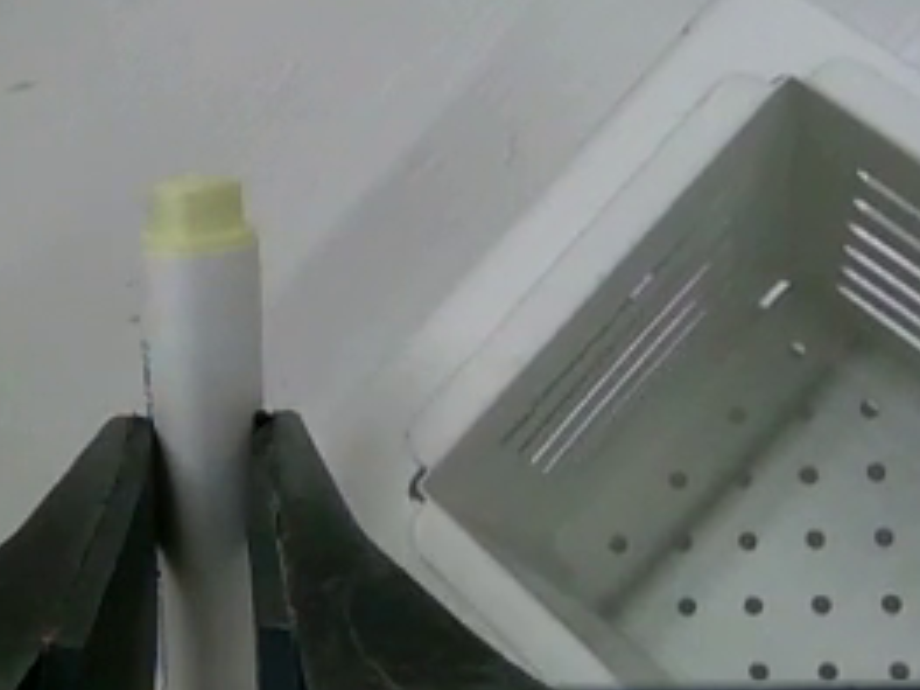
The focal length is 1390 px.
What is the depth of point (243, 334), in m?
0.150
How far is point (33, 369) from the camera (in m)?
0.360
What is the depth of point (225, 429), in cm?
14.8
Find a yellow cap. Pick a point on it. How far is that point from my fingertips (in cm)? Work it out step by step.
Where the fingertips would meet: at (210, 448), depth ~ 14.9 cm
Yellow cap: at (194, 208), depth ~ 15.1 cm
Forward = object depth - fingertip depth = 15.1 - 14.9 = 0.2 cm
Right of the fingertips ~ -0.2 cm
Down from the fingertips ~ -2.6 cm
Distance = sqrt(forward**2 + right**2 + down**2) = sqrt(0.2**2 + (-0.2)**2 + (-2.6)**2) = 2.6 cm
